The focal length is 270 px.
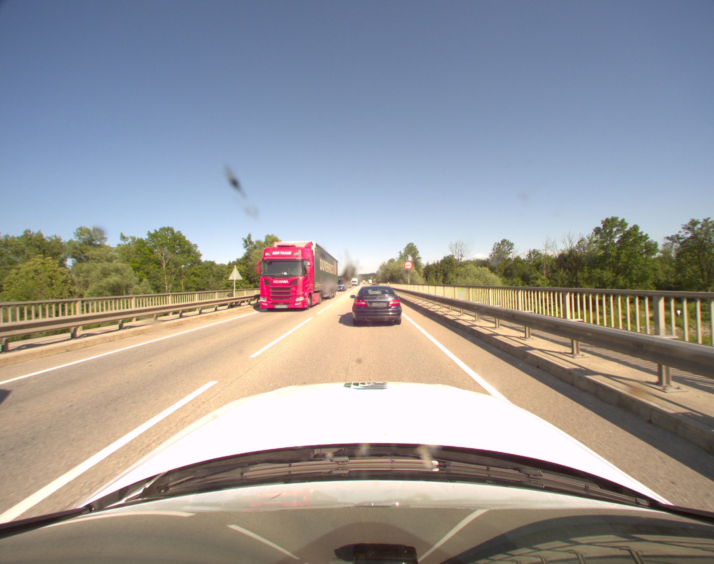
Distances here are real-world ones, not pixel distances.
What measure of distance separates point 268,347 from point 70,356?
4218mm

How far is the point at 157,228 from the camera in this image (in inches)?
2599

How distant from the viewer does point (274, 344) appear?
664 cm

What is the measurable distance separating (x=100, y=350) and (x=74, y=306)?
2968 mm

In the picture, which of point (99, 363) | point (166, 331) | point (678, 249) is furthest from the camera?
point (678, 249)

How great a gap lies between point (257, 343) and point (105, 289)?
5428cm

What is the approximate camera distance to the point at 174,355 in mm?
5770

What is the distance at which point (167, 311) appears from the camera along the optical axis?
9855 millimetres

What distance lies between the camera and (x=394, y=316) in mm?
8202

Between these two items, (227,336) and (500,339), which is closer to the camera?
(500,339)

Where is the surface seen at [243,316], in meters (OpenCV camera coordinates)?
(-5.56, 1.70, 12.57)

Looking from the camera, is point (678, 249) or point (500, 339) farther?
point (678, 249)

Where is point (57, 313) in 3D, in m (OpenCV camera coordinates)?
(-8.76, 0.95, 7.68)

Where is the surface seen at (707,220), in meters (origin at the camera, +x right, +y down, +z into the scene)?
(80.07, -13.81, 61.92)

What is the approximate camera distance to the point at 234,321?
11056mm

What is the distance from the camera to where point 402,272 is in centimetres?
7886

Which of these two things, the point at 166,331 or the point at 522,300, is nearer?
the point at 522,300

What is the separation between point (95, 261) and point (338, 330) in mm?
54945

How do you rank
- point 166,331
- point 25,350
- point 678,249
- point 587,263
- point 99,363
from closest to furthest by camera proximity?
point 99,363 → point 25,350 → point 166,331 → point 587,263 → point 678,249

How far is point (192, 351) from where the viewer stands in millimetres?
6027

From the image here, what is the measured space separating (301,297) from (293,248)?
9.00 feet

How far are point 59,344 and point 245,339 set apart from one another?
4.17 meters

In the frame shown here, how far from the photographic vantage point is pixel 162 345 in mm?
6931
